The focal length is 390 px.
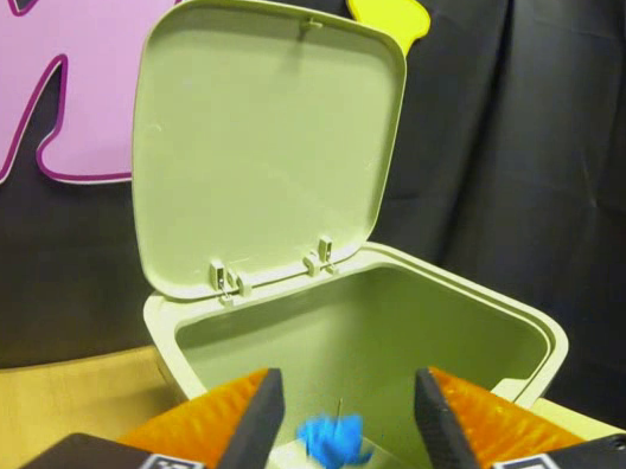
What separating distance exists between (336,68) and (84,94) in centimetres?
23.5

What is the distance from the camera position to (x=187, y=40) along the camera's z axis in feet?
0.526

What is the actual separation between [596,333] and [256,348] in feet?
2.019

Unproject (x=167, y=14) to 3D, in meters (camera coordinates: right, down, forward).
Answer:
(-0.074, -0.119, 0.146)

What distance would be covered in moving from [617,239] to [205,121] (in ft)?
2.090

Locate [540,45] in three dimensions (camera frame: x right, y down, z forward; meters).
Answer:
(0.398, -0.377, 0.504)

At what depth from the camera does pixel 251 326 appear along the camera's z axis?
0.263 metres

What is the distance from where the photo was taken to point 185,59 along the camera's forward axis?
0.165 metres

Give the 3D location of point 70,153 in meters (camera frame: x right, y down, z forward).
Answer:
(-0.232, -0.081, 0.299)

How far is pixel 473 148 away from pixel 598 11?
1.301ft

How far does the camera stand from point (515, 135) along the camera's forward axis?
0.590 metres

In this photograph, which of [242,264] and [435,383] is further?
[242,264]

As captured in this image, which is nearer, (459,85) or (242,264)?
(242,264)

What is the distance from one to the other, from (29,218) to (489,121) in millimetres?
729

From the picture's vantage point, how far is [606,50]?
16.32 inches

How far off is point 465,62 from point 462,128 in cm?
13.3

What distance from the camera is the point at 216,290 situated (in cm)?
23.2

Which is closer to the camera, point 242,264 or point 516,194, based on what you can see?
point 242,264

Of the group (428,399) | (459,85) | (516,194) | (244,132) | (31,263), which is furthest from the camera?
(516,194)

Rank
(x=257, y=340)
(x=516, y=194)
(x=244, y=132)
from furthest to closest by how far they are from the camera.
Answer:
(x=516, y=194), (x=257, y=340), (x=244, y=132)

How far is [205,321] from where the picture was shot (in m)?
0.228

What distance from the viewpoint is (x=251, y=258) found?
246 mm

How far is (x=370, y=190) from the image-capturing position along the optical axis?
11.21 inches
